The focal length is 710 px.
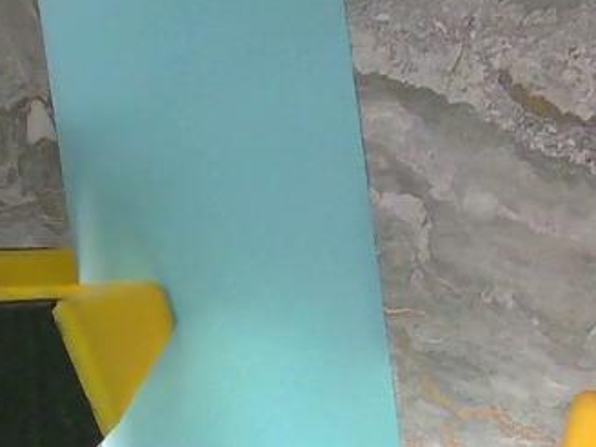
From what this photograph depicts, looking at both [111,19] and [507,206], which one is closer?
[507,206]

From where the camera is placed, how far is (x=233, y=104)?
20.2 centimetres

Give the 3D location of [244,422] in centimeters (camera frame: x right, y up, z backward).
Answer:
(-1.6, -5.8, -21.2)

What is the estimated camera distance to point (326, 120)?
188 millimetres

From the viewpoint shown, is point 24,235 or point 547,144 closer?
point 547,144

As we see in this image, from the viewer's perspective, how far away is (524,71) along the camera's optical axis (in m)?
0.16

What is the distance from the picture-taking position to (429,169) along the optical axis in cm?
17.4

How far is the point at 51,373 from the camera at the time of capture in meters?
0.17

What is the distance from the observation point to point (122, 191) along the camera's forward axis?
0.22 m

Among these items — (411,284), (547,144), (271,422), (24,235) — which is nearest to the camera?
(547,144)

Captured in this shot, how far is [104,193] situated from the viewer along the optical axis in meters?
0.23

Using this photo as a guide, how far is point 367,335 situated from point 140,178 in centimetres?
8.5

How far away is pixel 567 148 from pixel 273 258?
8.3cm

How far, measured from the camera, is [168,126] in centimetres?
21.4

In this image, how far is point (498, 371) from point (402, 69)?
0.07m

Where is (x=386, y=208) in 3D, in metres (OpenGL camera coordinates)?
(0.022, 0.004, -0.183)

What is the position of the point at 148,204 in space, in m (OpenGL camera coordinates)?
(-0.047, 0.006, -0.220)

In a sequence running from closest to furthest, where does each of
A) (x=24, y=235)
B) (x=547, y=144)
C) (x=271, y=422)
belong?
1. (x=547, y=144)
2. (x=271, y=422)
3. (x=24, y=235)

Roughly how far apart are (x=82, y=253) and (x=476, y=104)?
0.453 ft

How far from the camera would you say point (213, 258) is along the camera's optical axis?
21.1 cm

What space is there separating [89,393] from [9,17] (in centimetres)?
18.0

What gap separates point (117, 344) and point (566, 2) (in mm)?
130

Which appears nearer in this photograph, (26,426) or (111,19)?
(26,426)
